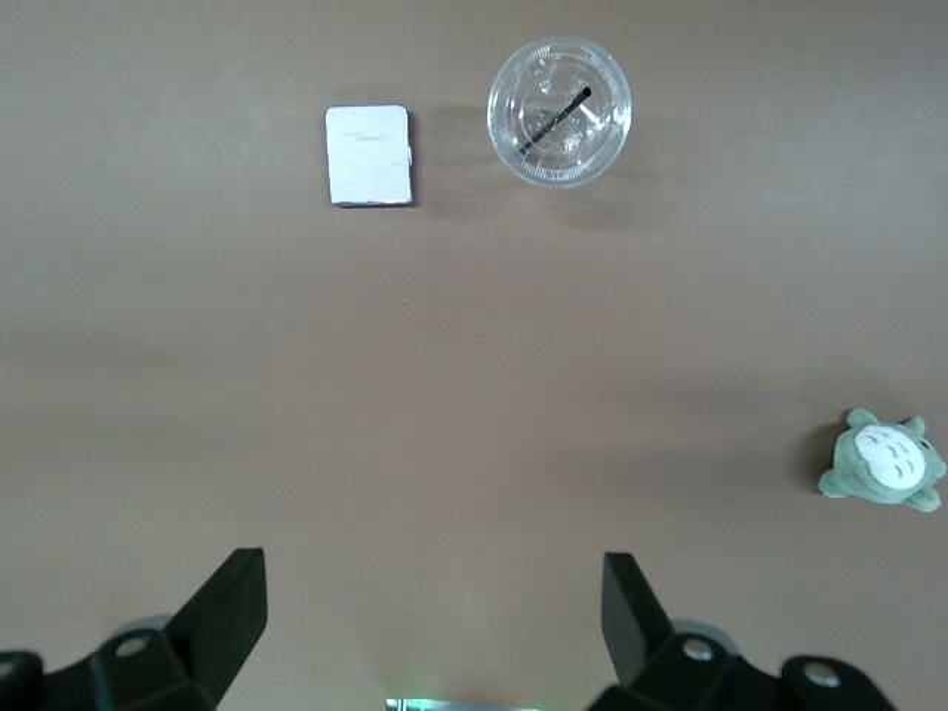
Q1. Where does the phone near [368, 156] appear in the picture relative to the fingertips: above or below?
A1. In the picture, the phone near [368, 156] is above the fingertips.

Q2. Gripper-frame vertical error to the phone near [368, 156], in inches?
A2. It's 7.9 inches up in the gripper's frame.

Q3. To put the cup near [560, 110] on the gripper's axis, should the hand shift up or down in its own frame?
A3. You'd move up.

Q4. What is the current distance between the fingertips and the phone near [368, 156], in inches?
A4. Around 17.2 inches to the phone near [368, 156].

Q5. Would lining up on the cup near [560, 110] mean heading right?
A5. yes

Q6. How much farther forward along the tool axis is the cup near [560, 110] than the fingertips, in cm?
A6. I'd say 25.6 centimetres.

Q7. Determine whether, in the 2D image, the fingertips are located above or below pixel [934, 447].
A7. The fingertips appear below pixel [934, 447] in the 2D image.

